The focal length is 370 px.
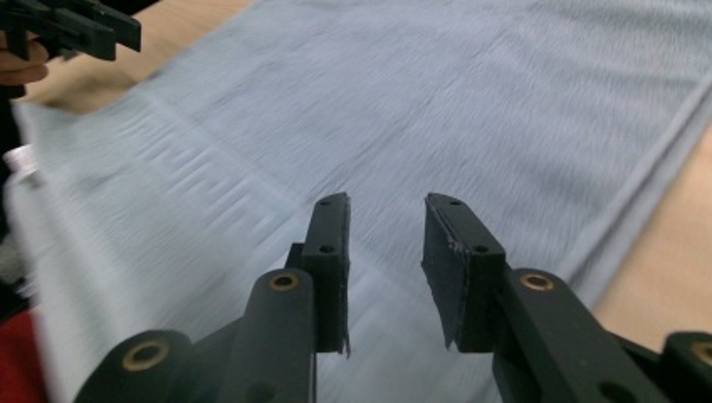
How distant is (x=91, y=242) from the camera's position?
0.771 ft

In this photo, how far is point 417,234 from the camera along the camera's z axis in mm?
180

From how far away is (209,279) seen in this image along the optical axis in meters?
0.19

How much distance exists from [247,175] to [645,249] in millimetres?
211

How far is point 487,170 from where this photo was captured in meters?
0.19

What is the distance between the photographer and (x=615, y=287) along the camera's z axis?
0.14m

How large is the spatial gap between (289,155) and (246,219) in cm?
5.1

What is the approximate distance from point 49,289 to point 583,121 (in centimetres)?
32.3

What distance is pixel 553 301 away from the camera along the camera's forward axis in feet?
0.20

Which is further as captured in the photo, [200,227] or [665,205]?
[200,227]

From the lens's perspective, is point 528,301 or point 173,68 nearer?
point 528,301

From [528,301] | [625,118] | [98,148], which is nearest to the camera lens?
[528,301]

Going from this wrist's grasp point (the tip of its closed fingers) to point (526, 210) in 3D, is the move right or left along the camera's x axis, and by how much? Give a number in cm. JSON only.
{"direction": "right", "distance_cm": 7.1}

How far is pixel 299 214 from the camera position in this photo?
0.21m

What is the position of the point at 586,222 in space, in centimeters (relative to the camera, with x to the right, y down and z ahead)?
(10.3, 1.0, 16.1)

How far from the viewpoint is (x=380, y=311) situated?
0.16 meters

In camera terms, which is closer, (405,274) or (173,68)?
(405,274)

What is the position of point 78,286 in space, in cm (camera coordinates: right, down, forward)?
(-16.5, 5.1, 21.5)

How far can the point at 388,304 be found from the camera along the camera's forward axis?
16.2 cm

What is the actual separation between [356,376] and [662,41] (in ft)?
0.84

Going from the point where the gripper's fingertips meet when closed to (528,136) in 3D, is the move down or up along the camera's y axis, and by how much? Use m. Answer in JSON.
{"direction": "up", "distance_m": 0.041}

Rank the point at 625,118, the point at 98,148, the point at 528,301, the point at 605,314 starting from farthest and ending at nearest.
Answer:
the point at 98,148 → the point at 625,118 → the point at 605,314 → the point at 528,301

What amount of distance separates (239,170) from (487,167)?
15.4 centimetres

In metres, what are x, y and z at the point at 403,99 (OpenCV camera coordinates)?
(0.032, -0.067, 0.242)

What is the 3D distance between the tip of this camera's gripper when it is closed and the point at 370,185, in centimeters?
9.4

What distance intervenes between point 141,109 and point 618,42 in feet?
1.19

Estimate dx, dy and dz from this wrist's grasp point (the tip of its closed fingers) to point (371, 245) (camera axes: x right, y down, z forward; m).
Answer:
(-0.001, 0.016, 0.069)
